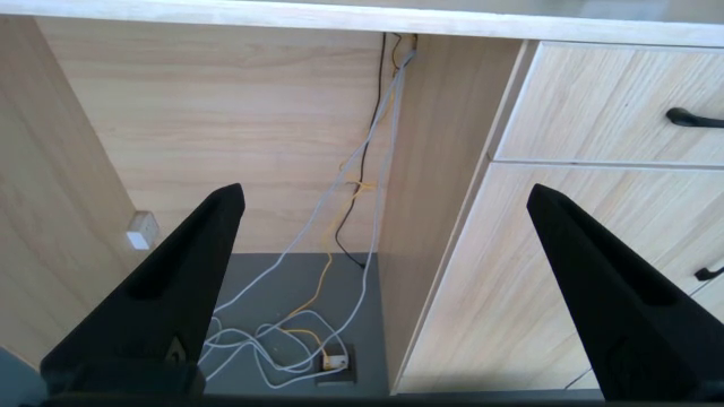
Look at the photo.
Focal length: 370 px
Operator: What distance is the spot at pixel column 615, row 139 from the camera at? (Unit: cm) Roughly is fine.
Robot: 39 cm
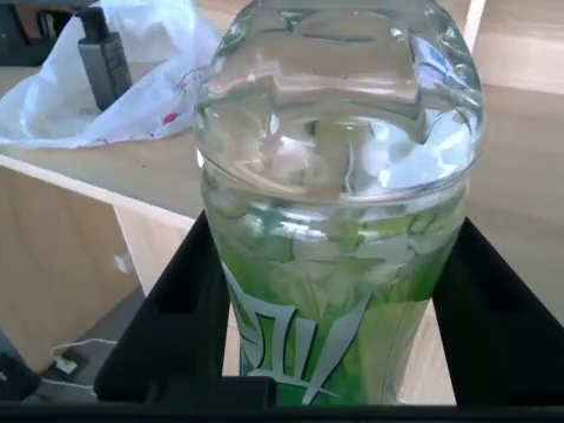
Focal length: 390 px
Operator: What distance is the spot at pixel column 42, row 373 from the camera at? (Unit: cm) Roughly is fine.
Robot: 138 cm
